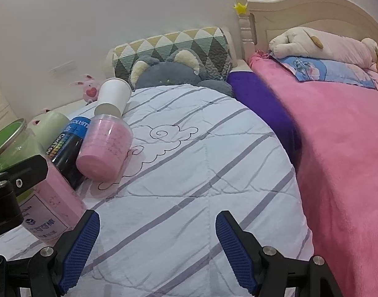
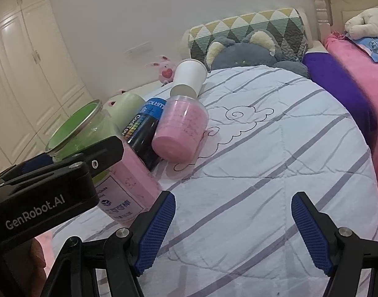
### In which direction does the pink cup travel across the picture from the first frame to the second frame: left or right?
right

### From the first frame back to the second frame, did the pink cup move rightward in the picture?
yes

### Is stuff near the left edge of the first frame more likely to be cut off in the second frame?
no

